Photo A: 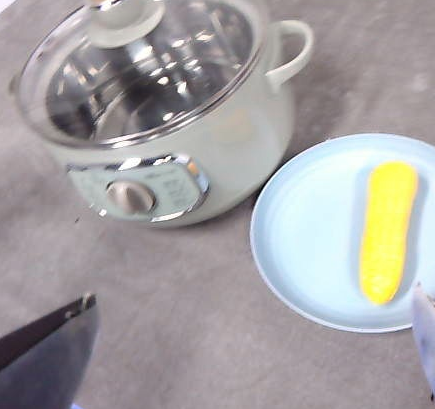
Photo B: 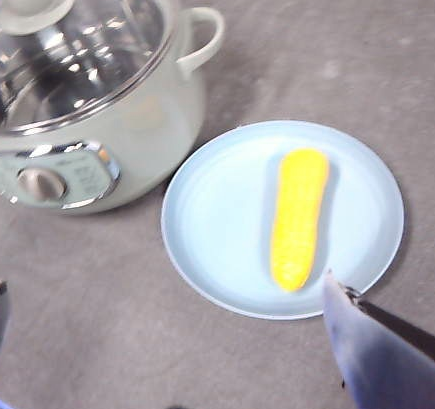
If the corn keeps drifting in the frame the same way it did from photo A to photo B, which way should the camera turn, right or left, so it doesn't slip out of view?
left
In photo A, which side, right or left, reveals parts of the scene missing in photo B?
left
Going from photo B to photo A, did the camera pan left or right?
left
